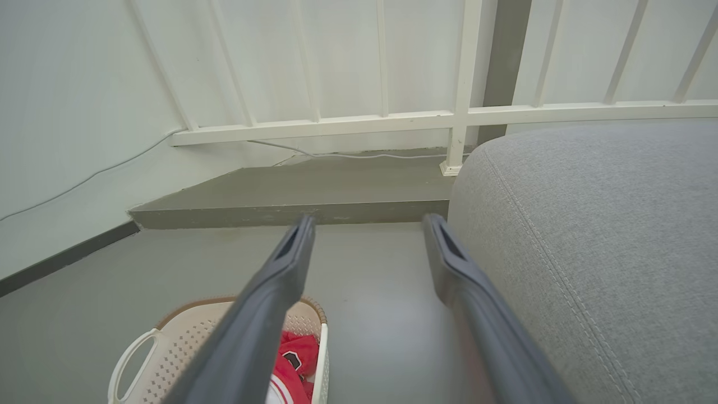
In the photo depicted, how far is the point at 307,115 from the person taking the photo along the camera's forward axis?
3.316ft

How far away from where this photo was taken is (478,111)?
0.74 m

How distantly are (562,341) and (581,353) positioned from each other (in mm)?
15

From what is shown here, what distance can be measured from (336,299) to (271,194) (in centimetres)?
40.7

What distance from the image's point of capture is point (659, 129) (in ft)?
1.18

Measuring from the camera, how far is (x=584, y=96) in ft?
2.51

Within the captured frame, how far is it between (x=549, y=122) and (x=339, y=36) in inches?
26.57

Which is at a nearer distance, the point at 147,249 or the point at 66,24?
the point at 66,24

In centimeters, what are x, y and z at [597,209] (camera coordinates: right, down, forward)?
(23.2, 0.8, 26.1)

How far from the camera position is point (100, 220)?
0.80 meters

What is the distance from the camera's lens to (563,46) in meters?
0.69

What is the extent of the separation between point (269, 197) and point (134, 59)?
51.0cm

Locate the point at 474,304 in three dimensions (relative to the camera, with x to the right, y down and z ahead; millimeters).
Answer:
(29, 26, 68)

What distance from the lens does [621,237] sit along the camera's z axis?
230 millimetres

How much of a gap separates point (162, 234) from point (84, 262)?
226mm

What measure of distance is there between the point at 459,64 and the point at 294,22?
0.41 metres

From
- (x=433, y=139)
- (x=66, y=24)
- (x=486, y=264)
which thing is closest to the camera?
(x=486, y=264)

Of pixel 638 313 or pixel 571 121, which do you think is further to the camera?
pixel 571 121

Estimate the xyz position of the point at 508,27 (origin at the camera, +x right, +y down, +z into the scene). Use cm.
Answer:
(43.4, -50.5, 78.2)

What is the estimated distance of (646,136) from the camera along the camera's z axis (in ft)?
1.12

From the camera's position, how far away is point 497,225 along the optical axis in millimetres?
326

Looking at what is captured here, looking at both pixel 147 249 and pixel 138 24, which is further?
pixel 147 249

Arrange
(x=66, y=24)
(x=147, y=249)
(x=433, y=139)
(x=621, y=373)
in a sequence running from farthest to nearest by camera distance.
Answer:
(x=433, y=139)
(x=147, y=249)
(x=66, y=24)
(x=621, y=373)
